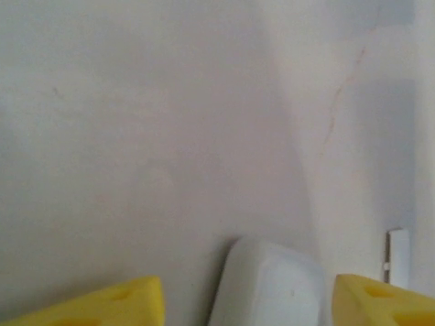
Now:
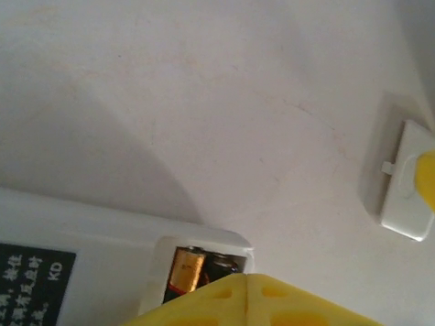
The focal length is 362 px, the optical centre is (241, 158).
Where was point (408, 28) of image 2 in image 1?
[388, 231]
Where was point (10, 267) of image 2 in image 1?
out of view
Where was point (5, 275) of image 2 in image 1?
out of view
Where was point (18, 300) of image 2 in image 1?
out of view
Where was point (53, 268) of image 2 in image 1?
out of view
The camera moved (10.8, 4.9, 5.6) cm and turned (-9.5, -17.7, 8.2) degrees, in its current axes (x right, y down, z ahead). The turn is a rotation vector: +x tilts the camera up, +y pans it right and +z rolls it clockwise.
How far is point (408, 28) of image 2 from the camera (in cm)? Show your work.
Match in image 1: (388, 231)
Lens distortion: small
Without the rotation = (388, 231) rotated by (9.5, 17.7, -8.2) degrees = (545, 144)
Disparity in x = 545 - 408 = 137 px
Pixels from centre = 545 - 241 = 304 px
Depth = (focal length × move right - pixels from centre × move ahead) / disparity = (362 × 10.8 - 304 × 5.6) / 137 = (3909.6 - 1702.4) / 137 = 2207.2 / 137 = 16.1 cm
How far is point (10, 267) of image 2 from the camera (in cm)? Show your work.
Match in image 1: out of view, so can't triangulate
Depth ≈ 6.8 cm
